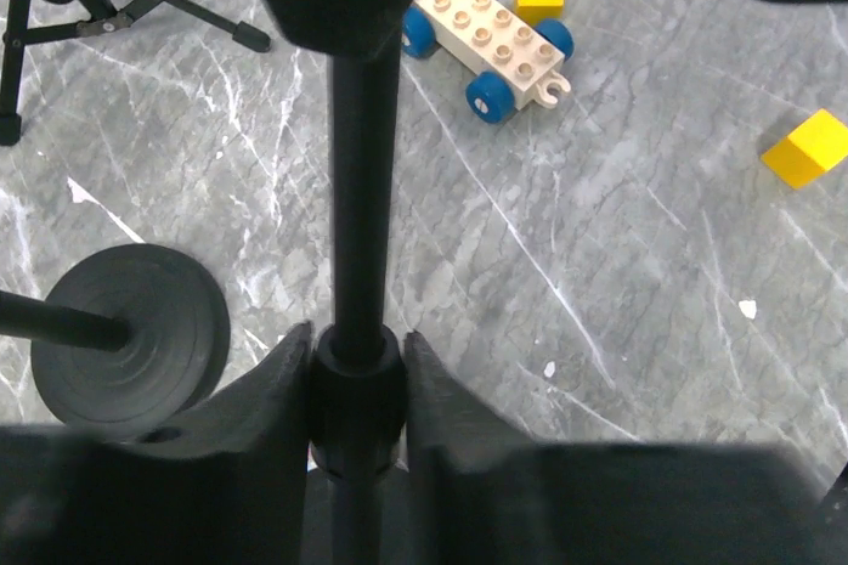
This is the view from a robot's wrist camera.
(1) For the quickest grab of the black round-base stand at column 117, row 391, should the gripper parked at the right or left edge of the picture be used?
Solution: left
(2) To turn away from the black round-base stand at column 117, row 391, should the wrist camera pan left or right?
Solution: right
